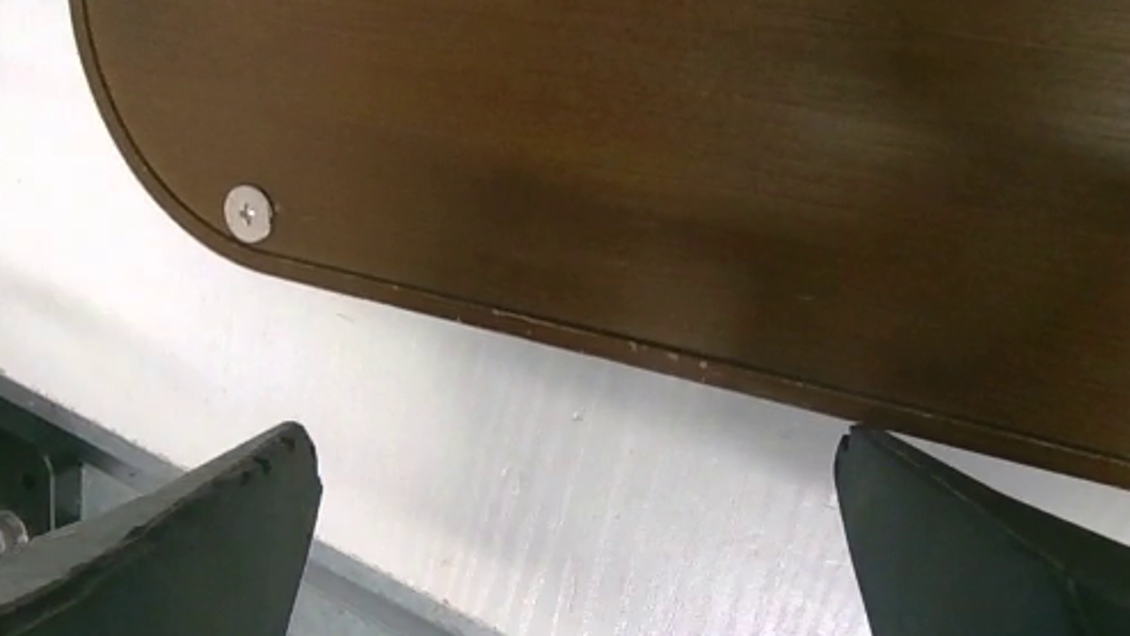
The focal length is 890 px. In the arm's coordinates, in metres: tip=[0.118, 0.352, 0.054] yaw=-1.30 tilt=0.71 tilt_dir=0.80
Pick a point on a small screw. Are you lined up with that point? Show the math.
Small screw: at (250, 211)
Where the gripper would land if lowered vertically: (649, 386)
Offset right in the picture ≈ -0.091 m
Offset up in the picture ≈ 0.031 m
Picture right, in the arm's axes = (cos(yaw), sin(yaw)) = (cos(-1.30), sin(-1.30)) = (0.267, -0.964)
Picture up, in the arm's axes = (-sin(yaw), cos(yaw)) = (0.964, 0.267)
Move = offset right · picture right + offset up · picture up = -0.091 · (0.267, -0.964) + 0.031 · (0.964, 0.267) = (0.006, 0.096) m
Goal = tip + move = (0.118, 0.352) + (0.006, 0.096) = (0.124, 0.448) m
Length of the move = √(0.006² + 0.096²) = 0.096 m
Lined up (within 0.02 m)? 0.096 ≥ 0.02, so no
